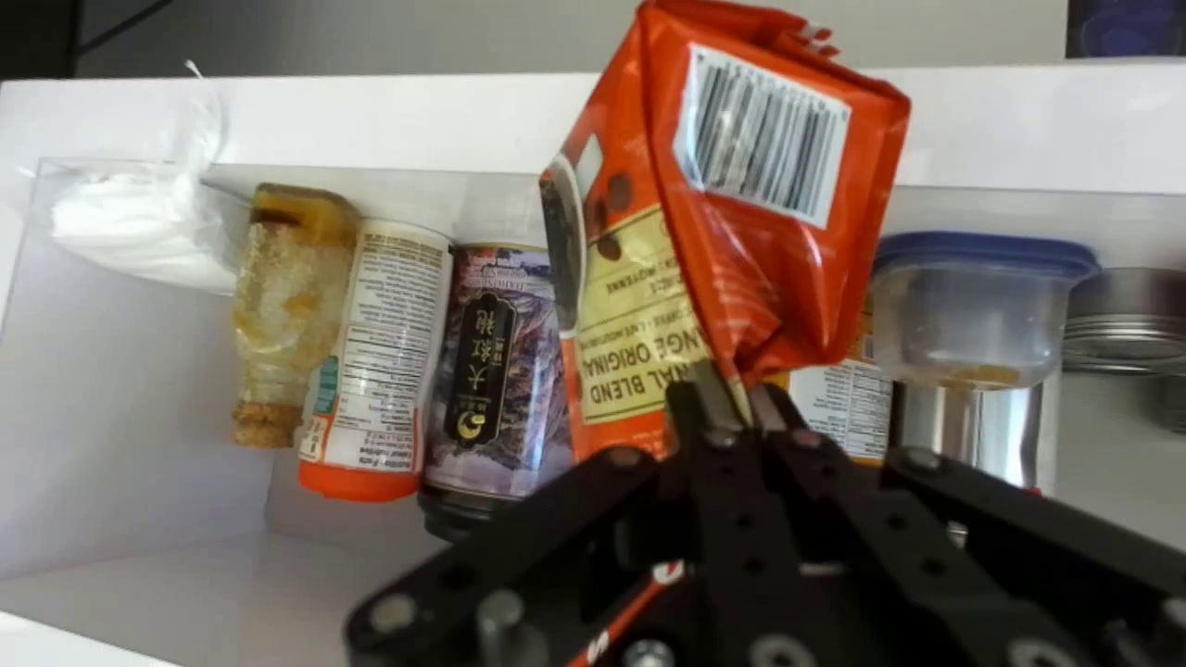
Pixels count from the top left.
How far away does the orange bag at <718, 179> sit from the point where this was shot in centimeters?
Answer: 15.0 cm
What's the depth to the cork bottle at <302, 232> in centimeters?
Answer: 31.3 cm
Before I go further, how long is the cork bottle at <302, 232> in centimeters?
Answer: 11.9 cm
